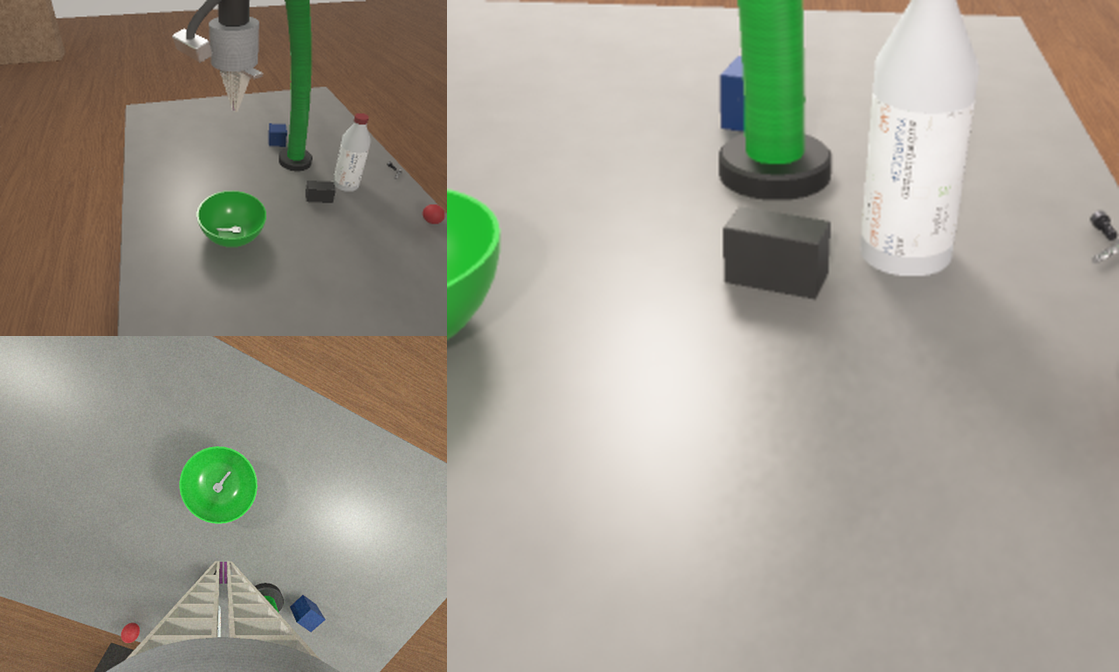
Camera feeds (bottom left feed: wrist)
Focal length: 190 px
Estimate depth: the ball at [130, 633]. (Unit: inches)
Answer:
18.8 in
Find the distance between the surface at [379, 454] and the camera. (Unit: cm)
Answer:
40.2 cm
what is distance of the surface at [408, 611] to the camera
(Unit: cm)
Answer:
50.9 cm
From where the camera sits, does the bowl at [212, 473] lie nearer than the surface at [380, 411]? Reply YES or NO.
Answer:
YES
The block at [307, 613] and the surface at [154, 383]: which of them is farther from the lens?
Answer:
the block at [307, 613]
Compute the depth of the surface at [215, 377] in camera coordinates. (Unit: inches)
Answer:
14.3 in
